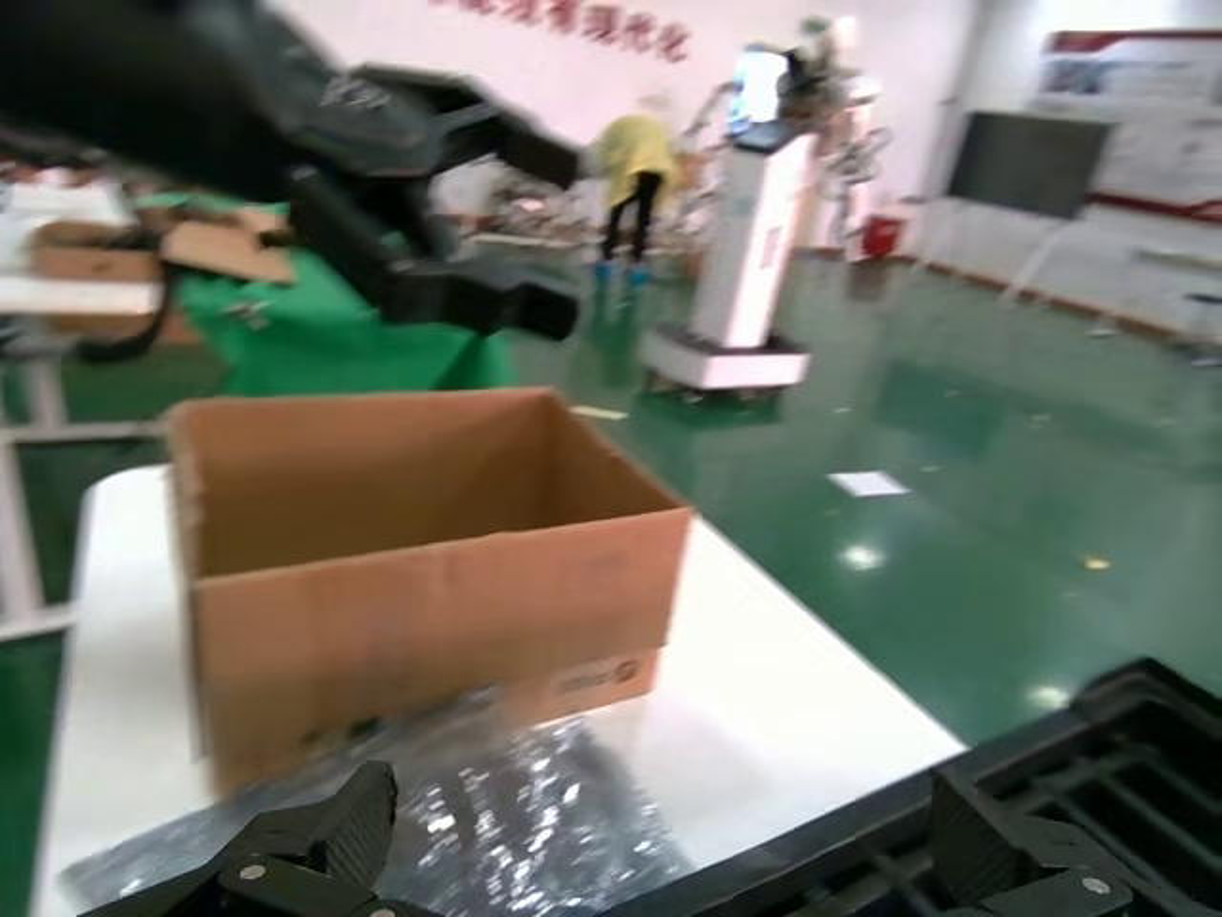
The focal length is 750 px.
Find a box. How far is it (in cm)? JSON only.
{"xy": [396, 553], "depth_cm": 42.2}
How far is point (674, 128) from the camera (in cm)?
704.2
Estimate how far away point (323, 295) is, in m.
1.471
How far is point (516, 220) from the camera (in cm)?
586.4
